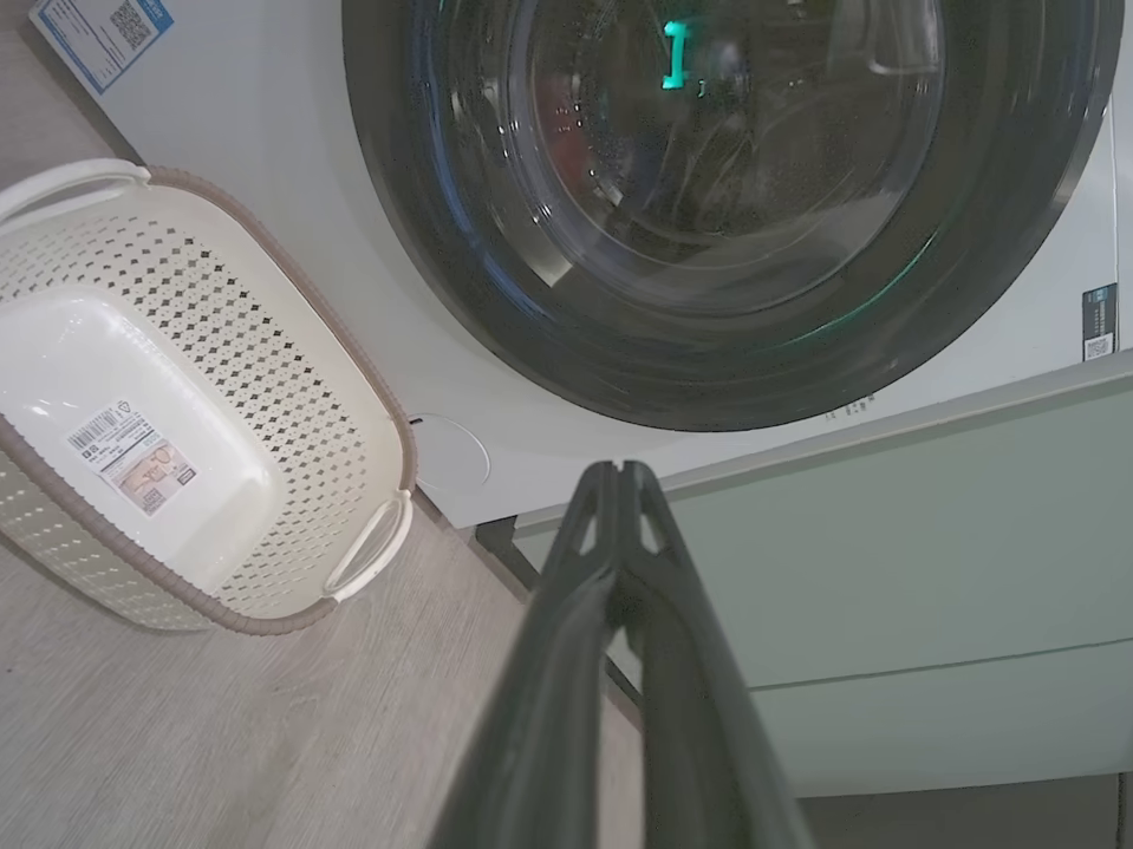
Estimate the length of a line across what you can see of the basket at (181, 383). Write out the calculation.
True size ≈ 24.9 cm
Edges: (9, 538), (303, 276)
Size in the image = √((303 - 9)² + (538 - 276)²) = 394 px
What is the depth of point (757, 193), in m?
0.439
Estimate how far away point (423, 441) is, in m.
0.631
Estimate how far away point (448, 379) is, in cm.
57.1
